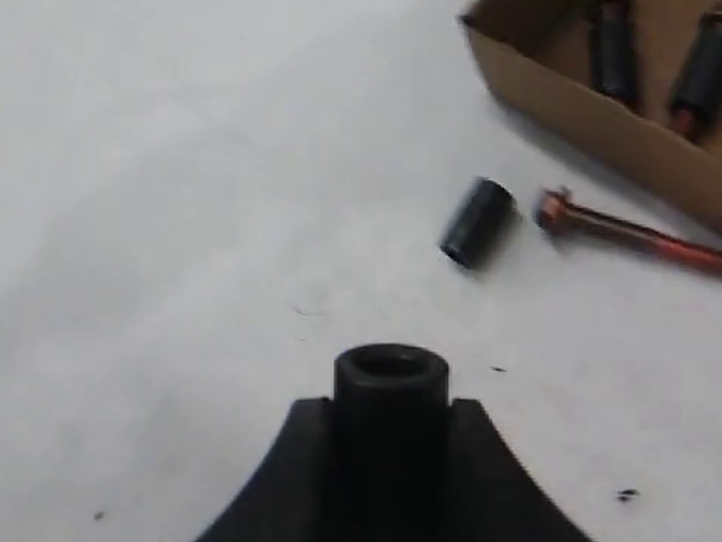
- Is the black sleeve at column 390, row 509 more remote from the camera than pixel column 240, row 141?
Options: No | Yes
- No
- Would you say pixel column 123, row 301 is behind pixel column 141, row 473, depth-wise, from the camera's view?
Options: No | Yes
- Yes
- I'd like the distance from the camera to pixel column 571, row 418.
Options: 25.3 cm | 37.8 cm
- 25.3 cm
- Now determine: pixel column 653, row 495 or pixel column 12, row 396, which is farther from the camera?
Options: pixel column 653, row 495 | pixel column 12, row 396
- pixel column 12, row 396
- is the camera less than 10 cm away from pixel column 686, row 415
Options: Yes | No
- No
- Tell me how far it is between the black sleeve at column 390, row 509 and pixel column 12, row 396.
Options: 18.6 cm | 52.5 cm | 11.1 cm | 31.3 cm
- 31.3 cm
